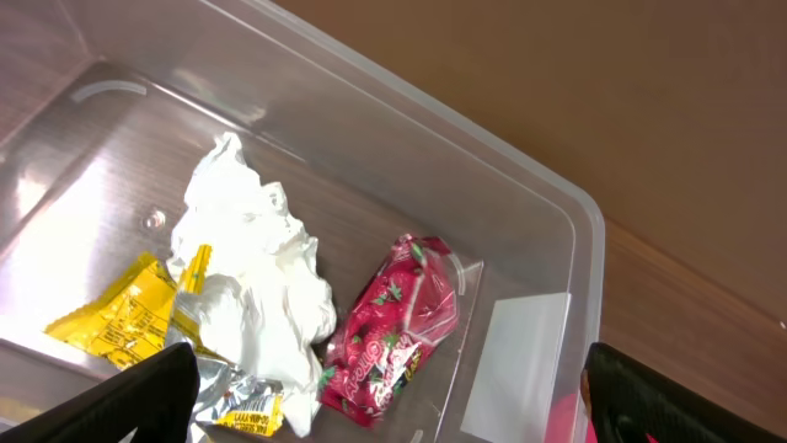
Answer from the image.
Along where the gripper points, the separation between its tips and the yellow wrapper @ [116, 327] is 0.073 meters.
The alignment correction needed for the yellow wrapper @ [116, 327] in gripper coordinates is 0.128 meters to the left and 0.053 meters down.
